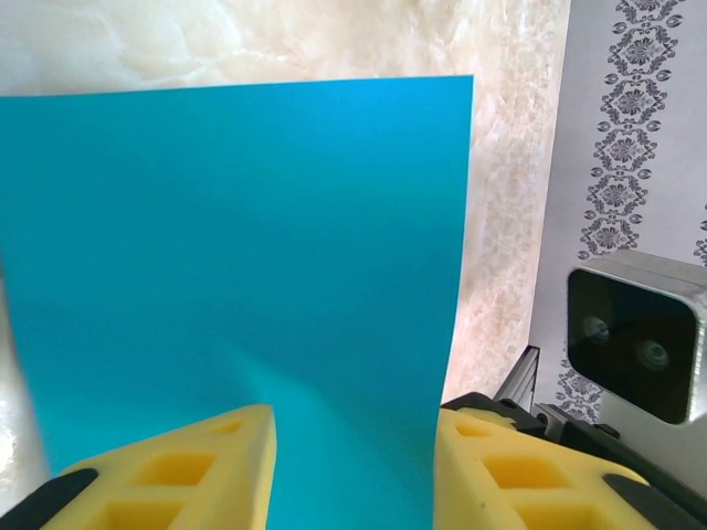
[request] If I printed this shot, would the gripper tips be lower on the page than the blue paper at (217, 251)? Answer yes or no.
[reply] yes
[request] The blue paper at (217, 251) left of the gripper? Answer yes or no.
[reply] yes
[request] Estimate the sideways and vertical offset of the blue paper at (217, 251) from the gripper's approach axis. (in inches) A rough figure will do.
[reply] left by 1 inch; up by 1 inch
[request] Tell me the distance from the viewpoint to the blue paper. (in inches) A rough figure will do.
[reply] approx. 4 inches
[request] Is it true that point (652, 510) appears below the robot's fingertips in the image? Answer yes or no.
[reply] yes
